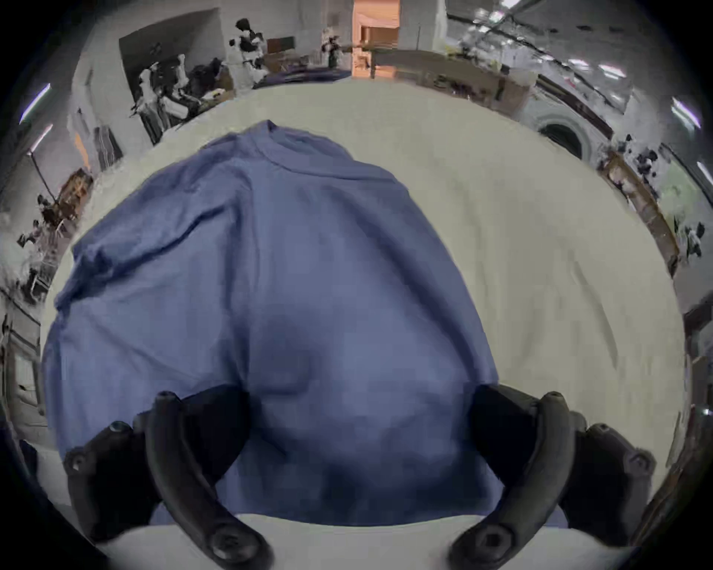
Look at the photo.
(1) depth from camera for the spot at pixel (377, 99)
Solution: Close to 27.9 cm.
